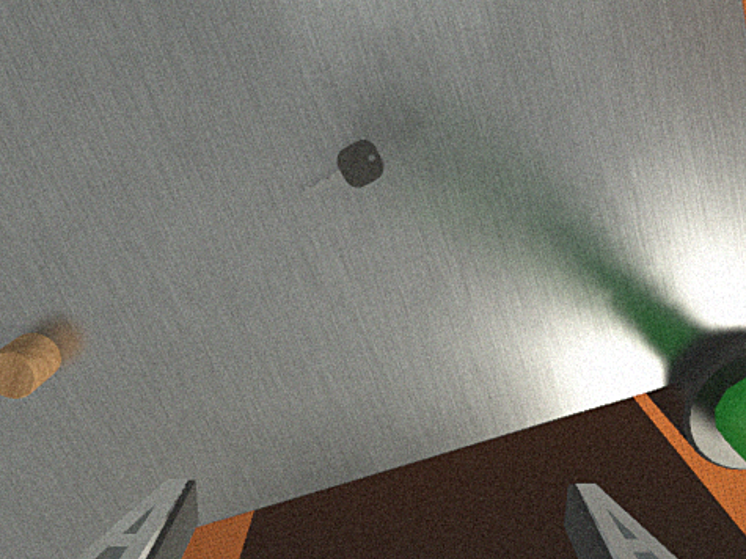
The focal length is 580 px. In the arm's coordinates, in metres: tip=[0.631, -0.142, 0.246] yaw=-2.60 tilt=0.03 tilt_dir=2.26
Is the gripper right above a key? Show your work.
Key: at (352, 167)
Spot straight below the gripper: (384, 218)
Gap right in the picture ≈ -0.019 m
Gap up in the picture ≈ 0.031 m
Picture right, in the arm's axes = (cos(yaw), sin(yaw)) = (cos(-2.60), sin(-2.60)) = (-0.857, -0.516)
Picture up, in the arm's axes = (-sin(yaw), cos(yaw)) = (0.516, -0.857)
Move = gap right × picture right + gap up × picture up = -0.019 × (-0.857, -0.516) + 0.031 × (0.516, -0.857) = (0.032, -0.017) m
Goal = tip + move = (0.631, -0.142) + (0.032, -0.017) = (0.663, -0.159) m
Length of the move = √(0.032² + (-0.017)²) = 0.036 m
Lined up (within 0.02 m)? 0.036 ≥ 0.02, so no
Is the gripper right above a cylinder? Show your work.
Cylinder: at (22, 365)
Spot straight below the gripper: (384, 218)
Gap right in the picture ≈ -0.213 m
Gap up in the picture ≈ -0.085 m
Picture right, in the arm's axes = (cos(yaw), sin(yaw)) = (cos(-2.60), sin(-2.60)) = (-0.857, -0.516)
Picture up, in the arm's axes = (-sin(yaw), cos(yaw)) = (0.516, -0.857)
Move = gap right × picture right + gap up × picture up = -0.213 × (-0.857, -0.516) + (-0.085) × (0.516, -0.857) = (0.139, 0.183) m
Goal = tip + move = (0.631, -0.142) + (0.139, 0.183) = (0.770, 0.041) m
Length of the move = √(0.139² + 0.183²) = 0.230 m
Lined up (within 0.02 m)? 0.230 ≥ 0.02, so no
